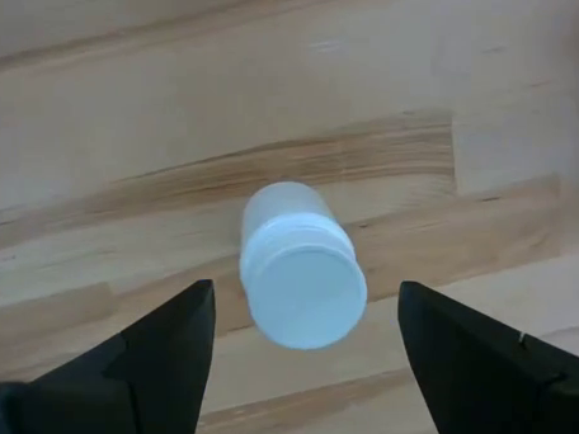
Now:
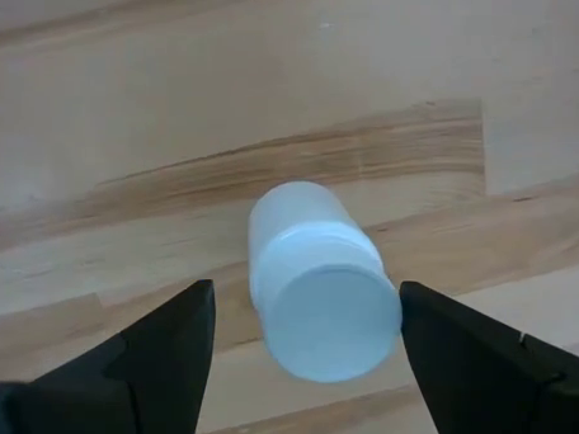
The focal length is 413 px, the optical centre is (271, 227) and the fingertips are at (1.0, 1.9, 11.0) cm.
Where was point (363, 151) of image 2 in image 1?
[346, 155]
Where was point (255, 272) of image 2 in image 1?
[245, 259]
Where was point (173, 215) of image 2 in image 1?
[176, 210]
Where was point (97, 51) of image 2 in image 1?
[116, 67]
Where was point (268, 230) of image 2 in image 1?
[256, 222]
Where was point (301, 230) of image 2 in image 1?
[283, 220]
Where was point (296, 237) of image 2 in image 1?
[279, 227]
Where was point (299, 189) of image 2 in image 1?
[286, 188]
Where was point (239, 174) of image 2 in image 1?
[234, 175]
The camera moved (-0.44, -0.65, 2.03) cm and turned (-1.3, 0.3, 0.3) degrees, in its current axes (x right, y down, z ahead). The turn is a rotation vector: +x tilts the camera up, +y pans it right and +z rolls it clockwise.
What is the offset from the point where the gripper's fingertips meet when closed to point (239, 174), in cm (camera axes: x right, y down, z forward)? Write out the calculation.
Same point in image 1: (234, 175)
Lens distortion: small
Without the rotation = (234, 175) rotated by (1.3, -0.3, -0.3) degrees = (231, 166)
Parallax in x = 231 - 239 = -8 px, too small to triangulate
Estimated depth: about 16.3 cm
Right of the camera = (x - centre x) * depth / focal length = (239 - 271) * 16.3 / 413 = -1.3 cm
Down from the camera = (y - centre y) * depth / focal length = (174 - 227) * 16.3 / 413 = -2.1 cm
Offset = (right, down, depth) - fingertips = (-1.3, -2.1, 16.3) - (1.0, 1.9, 11.0) = (-2.3, -4.0, 5.3) cm
Would the fingertips close on that exact spot? no
